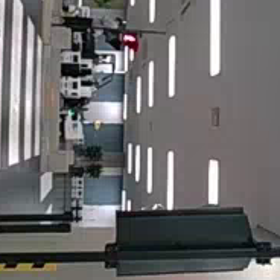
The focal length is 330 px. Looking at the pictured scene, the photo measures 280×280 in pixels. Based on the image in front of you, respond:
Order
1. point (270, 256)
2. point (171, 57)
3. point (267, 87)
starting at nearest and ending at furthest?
point (270, 256), point (267, 87), point (171, 57)

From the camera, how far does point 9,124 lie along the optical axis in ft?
12.269

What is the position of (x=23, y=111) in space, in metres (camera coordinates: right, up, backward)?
(-1.617, 0.392, -4.455)

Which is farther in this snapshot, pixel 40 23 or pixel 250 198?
pixel 40 23

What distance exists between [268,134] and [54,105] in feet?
13.221

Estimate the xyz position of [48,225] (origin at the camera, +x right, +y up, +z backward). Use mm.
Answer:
(-646, -600, -2280)

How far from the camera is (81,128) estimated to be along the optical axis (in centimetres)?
839.1

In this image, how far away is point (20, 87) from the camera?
4.294 m

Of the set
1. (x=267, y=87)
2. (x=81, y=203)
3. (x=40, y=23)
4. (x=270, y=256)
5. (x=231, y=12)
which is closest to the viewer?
(x=270, y=256)

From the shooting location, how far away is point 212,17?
179.92 inches

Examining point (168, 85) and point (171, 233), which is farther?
point (168, 85)

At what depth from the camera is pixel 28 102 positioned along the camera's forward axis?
4.755 m

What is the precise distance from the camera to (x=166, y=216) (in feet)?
5.758

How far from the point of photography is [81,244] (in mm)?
2397

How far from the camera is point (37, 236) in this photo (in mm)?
2357

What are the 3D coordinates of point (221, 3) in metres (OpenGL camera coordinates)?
(1.049, 1.774, -4.285)

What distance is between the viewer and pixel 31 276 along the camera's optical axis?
217.8 centimetres

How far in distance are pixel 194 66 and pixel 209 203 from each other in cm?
216.2

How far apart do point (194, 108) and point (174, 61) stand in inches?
61.66

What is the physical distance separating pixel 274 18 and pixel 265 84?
60.8 cm

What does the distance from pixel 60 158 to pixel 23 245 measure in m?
3.831

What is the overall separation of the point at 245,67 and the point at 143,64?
17.589 ft

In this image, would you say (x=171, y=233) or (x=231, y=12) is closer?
(x=171, y=233)
